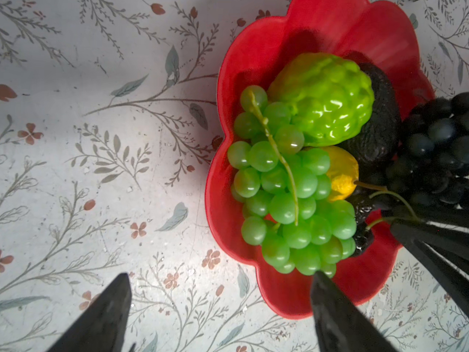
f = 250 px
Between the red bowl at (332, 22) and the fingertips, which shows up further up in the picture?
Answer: the red bowl at (332, 22)
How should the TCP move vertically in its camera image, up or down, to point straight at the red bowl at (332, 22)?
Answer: up
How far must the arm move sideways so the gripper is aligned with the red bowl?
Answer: 0.099 m right
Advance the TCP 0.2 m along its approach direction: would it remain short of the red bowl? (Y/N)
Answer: N
